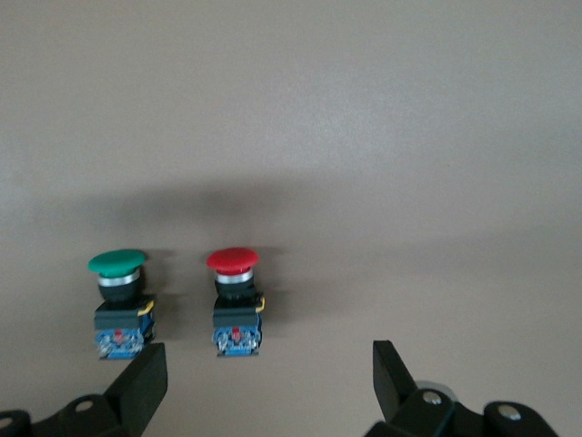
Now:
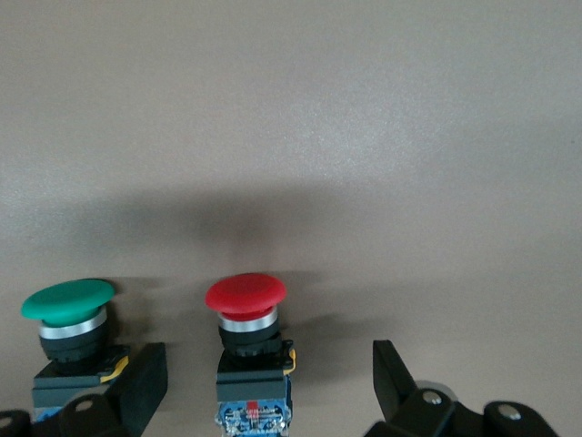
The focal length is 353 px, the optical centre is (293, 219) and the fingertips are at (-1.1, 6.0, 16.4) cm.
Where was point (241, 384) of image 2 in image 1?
[228, 317]
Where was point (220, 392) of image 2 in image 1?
[215, 322]
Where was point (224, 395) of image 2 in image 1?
[217, 323]
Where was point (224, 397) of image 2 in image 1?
[217, 325]
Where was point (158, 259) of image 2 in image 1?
[174, 237]
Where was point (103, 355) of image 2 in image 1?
[137, 299]
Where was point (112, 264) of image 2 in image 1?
[141, 240]
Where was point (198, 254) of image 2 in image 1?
[201, 233]
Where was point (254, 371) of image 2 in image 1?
[237, 308]
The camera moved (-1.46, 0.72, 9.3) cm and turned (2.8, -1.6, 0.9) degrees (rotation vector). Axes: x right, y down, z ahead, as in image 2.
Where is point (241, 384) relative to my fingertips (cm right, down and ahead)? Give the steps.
In image 1: (228, 317)
Lens distortion: small
Corrected for the turn = (228, 317) rotated by (-2.8, 1.6, -0.9) degrees = (239, 336)
Parallax in y = 336 - 384 = -48 px
Pixels from centre = 336 - 219 = 117 px
Depth = (focal length * move down - pixels from centre * move ahead) / parallax = (353 * 0.72 - 117 * 9.3) / (-48) = (254.16 - 1088.1) / (-48) = -833.94 / (-48) = 17.4 cm
Right of the camera = (x - centre x) * depth / focal length = (241 - 293) * 17.4 / 353 = -2.6 cm
Down from the camera = (y - centre y) * depth / focal length = (384 - 219) * 17.4 / 353 = 8.1 cm
Offset = (right, down, depth) - fingertips = (-2.6, 8.1, 17.4) - (-1.1, 6.0, 16.4) = (-1.5, 2.1, 1.0) cm
Would the fingertips close on that exact spot? no
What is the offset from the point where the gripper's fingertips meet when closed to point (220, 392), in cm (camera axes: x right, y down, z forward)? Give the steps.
In image 1: (215, 322)
Lens distortion: small
Corrected for the turn = (215, 322) rotated by (-2.8, 1.6, -0.9) degrees = (226, 342)
Parallax in y = 342 - 392 = -50 px
Pixels from centre = 342 - 219 = 123 px
Depth = (focal length * move down - pixels from centre * move ahead) / parallax = (353 * 0.72 - 123 * 9.3) / (-50) = (254.16 - 1143.9) / (-50) = -889.74 / (-50) = 17.8 cm
Right of the camera = (x - centre x) * depth / focal length = (220 - 293) * 17.8 / 353 = -3.7 cm
Down from the camera = (y - centre y) * depth / focal length = (392 - 219) * 17.8 / 353 = 8.7 cm
Offset = (right, down, depth) - fingertips = (-3.7, 8.7, 17.8) - (-1.1, 6.0, 16.4) = (-2.6, 2.7, 1.4) cm
Would the fingertips close on that exact spot? no
